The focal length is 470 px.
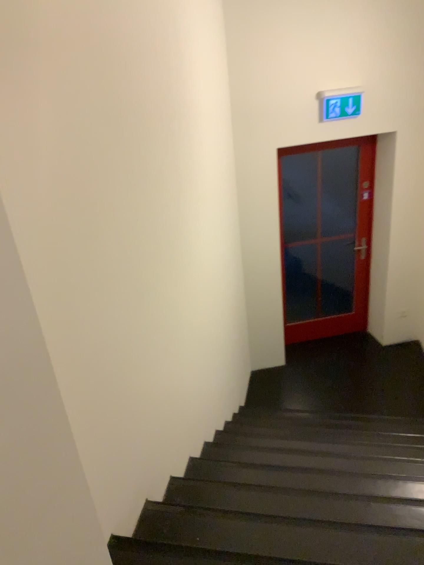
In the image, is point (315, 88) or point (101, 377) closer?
point (101, 377)

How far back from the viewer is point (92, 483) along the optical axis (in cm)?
137

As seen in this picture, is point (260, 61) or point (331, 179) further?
point (331, 179)

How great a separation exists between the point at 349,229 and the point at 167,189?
299 cm

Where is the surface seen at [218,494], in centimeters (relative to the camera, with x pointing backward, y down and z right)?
(-190, 88, 3)

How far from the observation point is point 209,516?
1.71m

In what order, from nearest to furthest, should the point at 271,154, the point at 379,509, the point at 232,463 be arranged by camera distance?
the point at 379,509
the point at 232,463
the point at 271,154

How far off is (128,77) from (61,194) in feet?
2.20

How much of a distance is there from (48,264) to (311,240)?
12.4 feet

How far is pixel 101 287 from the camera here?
144 cm

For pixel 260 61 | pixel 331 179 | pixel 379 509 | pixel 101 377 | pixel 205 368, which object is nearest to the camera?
pixel 101 377

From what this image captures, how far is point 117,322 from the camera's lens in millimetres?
1551

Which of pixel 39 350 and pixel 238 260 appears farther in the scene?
pixel 238 260

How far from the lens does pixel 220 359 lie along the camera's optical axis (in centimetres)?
323

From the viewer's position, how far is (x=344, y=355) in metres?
4.71

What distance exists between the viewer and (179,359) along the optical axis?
89.5 inches

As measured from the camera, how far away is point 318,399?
404 centimetres

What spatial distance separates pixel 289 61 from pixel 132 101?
227cm

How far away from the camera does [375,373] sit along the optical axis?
4.38m

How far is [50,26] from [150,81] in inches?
29.5

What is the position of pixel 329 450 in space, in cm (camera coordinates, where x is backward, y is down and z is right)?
(-262, 97, 66)

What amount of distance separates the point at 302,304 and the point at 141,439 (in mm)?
3398

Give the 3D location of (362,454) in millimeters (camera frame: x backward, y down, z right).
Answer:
(-2553, 966, 818)
